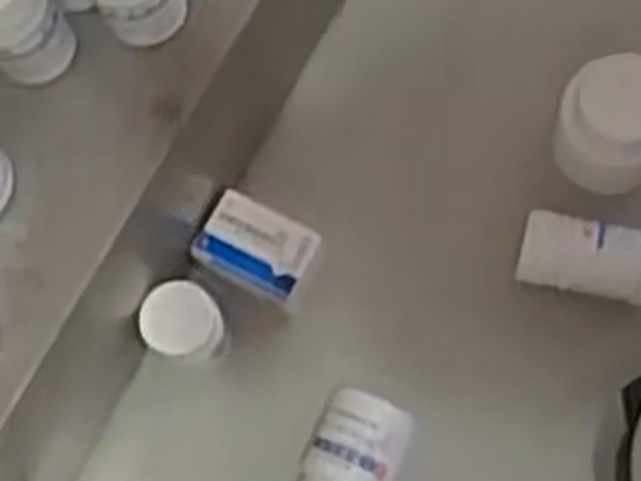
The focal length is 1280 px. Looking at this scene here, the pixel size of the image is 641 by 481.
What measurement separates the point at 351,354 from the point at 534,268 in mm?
93

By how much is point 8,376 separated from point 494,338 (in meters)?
0.223

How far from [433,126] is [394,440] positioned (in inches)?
6.00

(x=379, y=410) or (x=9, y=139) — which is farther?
(x=379, y=410)

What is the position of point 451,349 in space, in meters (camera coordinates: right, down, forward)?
(0.061, 0.050, 0.593)

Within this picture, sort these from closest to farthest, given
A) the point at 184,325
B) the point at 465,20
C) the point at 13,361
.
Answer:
1. the point at 13,361
2. the point at 184,325
3. the point at 465,20

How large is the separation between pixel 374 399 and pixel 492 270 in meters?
0.084

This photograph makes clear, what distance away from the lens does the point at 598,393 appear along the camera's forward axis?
58.3cm

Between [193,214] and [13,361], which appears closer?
[13,361]

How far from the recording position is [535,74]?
0.616m

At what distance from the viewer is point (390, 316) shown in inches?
23.39

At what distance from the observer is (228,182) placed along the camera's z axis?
0.597m

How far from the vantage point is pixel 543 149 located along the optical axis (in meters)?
0.604

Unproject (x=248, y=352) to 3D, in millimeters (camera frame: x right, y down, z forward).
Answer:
(-33, 52, 601)

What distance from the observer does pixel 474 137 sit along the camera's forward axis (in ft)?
1.989

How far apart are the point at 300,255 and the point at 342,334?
42mm

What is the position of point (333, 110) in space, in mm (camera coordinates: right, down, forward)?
(6, -62, 614)

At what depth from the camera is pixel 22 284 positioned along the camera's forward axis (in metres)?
0.493

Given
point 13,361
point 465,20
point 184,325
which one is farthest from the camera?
point 465,20

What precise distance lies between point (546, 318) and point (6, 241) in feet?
0.805

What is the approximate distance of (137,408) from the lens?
0.606 metres

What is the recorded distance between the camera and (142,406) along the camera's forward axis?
60.6 cm

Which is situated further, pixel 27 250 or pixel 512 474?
pixel 512 474
